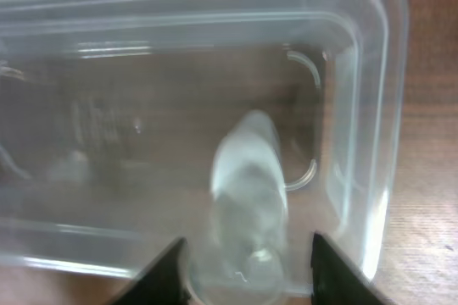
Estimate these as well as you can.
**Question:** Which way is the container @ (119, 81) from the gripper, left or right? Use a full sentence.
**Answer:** The lateral correction needed for the container is to the left.

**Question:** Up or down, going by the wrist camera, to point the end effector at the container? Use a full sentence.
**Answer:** In the camera picture, the jaws need to travel toward the container by going up.

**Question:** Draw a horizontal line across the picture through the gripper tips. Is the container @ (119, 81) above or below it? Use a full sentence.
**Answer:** In the picture, the container @ (119, 81) is above the gripper tips.

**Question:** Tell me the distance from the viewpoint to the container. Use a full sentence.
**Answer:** The distance between the lens and the container is 222 millimetres.

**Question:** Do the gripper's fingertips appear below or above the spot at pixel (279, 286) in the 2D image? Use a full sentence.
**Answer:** In the 2D image, the gripper's fingertips are above the spot at pixel (279, 286).

